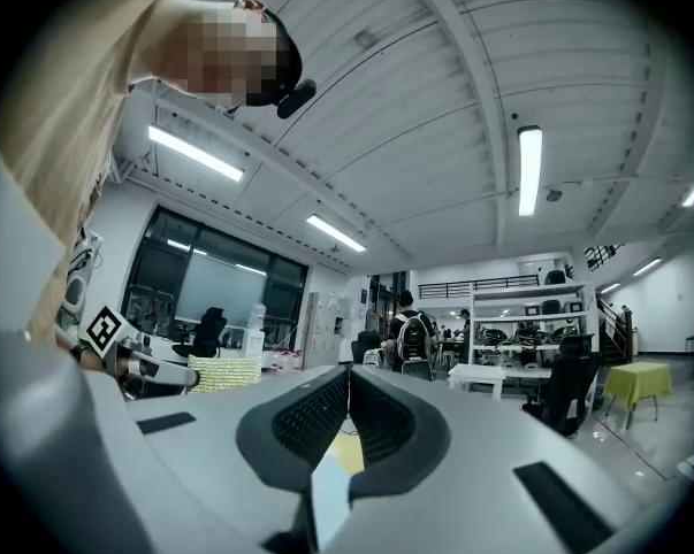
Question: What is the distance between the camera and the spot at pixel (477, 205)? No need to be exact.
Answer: 2.0 metres.

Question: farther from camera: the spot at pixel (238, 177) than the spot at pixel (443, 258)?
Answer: No.

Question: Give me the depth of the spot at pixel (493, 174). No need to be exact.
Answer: 1.4 metres.

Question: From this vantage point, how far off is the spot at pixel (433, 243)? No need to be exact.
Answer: 3.2 metres.

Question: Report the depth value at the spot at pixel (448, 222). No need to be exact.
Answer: 2.5 metres.

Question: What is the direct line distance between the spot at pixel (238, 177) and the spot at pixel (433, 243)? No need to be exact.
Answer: 3.3 metres.

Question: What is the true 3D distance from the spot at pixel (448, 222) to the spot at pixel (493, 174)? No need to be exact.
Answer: 1.1 metres.

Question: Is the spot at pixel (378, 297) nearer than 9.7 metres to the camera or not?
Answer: Yes.

